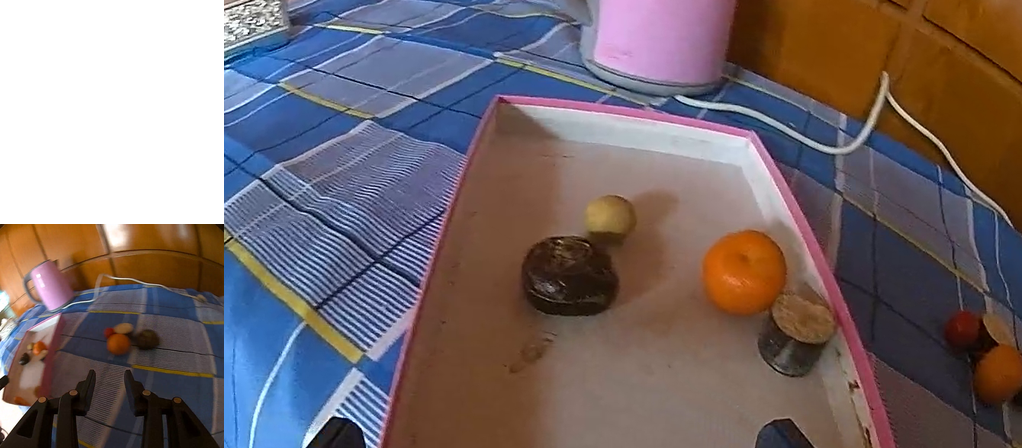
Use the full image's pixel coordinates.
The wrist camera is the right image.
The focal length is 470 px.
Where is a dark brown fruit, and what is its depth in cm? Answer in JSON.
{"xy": [569, 277], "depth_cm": 20.1}
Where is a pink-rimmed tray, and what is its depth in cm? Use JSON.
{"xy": [442, 285], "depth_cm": 20.3}
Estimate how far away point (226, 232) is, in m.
0.235
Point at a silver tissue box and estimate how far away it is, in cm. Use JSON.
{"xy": [226, 21], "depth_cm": 40.7}
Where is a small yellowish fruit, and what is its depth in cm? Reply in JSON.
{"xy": [609, 215], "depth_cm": 23.7}
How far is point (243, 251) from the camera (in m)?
0.226
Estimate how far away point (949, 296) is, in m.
0.271
